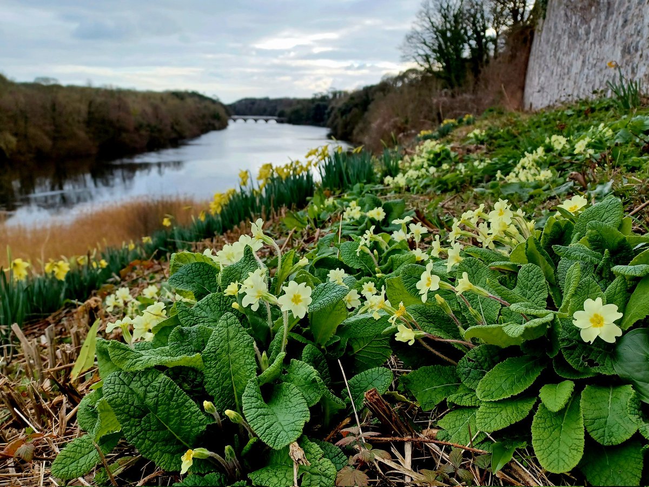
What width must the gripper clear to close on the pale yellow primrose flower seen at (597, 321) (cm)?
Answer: Roughly 3.2 centimeters.
